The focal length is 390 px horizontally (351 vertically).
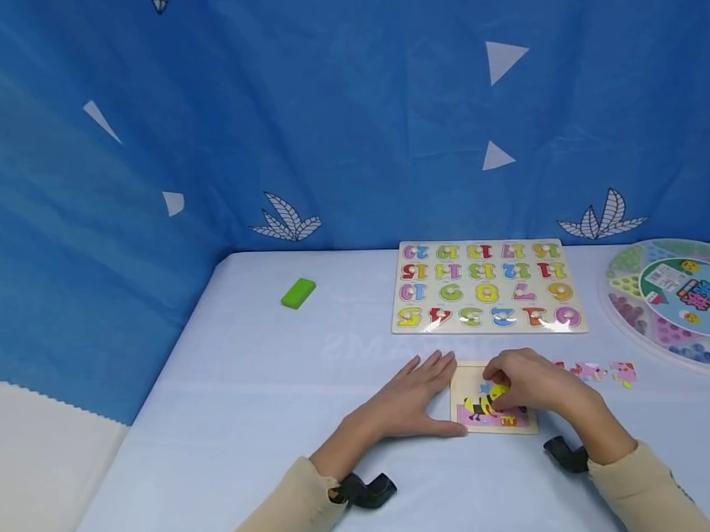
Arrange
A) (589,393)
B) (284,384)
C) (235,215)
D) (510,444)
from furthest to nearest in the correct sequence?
(235,215) → (284,384) → (510,444) → (589,393)

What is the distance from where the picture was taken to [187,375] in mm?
608

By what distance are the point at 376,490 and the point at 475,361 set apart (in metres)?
0.226

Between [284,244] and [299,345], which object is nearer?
[299,345]

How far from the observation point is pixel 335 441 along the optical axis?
0.443 meters

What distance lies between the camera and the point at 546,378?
0.392 metres

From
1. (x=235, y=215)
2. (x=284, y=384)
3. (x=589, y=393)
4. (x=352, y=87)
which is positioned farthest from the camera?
(x=235, y=215)

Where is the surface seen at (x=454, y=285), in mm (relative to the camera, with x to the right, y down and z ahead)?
(168, 36, 642)

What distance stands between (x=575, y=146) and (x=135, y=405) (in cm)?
74.7

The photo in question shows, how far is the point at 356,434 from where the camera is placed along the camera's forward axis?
0.442m

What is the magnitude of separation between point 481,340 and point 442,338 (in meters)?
0.058

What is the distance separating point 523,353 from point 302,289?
385 mm

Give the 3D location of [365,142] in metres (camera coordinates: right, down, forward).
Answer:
(0.017, -0.195, 0.566)

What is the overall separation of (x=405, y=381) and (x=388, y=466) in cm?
11.4

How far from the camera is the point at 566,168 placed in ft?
1.857

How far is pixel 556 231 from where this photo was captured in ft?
2.175

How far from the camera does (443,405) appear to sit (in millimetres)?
503

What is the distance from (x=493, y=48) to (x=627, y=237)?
431 mm

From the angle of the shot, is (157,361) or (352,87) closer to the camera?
(352,87)

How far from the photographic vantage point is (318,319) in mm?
647

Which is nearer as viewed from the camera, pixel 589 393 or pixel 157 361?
pixel 589 393

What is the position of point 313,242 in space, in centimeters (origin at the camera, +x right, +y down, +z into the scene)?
(-7.6, -4.9, 76.9)

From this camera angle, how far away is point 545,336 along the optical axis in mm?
548
